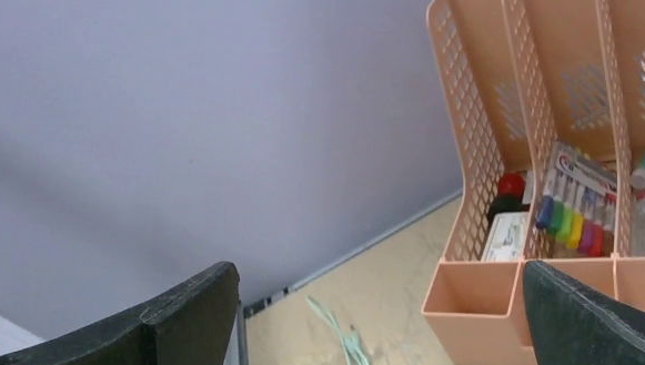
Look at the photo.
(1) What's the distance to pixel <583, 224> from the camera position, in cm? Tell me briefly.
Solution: The depth is 45.9 centimeters.
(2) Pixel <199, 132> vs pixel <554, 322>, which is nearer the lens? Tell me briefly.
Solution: Pixel <554, 322> is closer to the camera.
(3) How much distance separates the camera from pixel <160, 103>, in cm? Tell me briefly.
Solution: It's roughly 63.0 centimeters from the lens.
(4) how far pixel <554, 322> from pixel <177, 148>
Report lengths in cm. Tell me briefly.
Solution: It comes to 60.1 centimeters.
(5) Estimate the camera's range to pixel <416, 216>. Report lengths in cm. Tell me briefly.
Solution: I'd say 72.5 centimeters.
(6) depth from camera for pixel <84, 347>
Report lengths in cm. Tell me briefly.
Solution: It's 8.5 centimeters away.
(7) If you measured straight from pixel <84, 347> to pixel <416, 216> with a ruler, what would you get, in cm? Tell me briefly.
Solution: My estimate is 66.7 centimeters.
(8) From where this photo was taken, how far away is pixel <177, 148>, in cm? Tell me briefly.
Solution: That's 65.7 centimeters.
